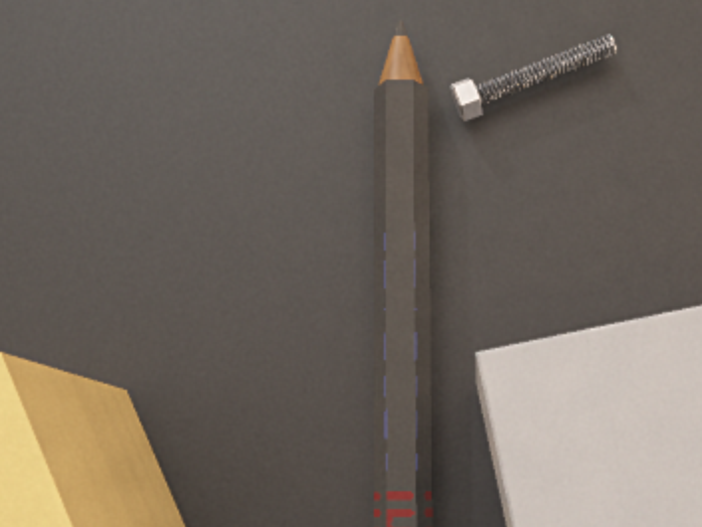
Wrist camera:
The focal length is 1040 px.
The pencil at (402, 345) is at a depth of 128 mm.
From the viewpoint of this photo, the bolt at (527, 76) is 138 mm away.
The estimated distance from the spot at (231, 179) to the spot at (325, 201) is 13 mm.
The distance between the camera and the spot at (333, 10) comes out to 146 mm.
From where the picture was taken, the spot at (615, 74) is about 140 mm away.
